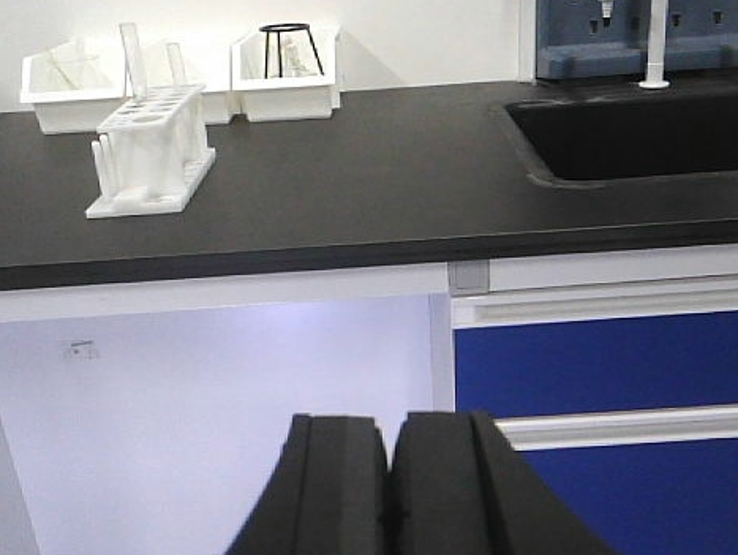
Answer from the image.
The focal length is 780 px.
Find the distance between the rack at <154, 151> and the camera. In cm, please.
83.9 cm

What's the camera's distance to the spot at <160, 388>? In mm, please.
1208 mm

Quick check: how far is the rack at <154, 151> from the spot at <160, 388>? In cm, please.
48.6 cm

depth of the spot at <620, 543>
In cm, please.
86.3 cm

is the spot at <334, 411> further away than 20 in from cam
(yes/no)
Yes

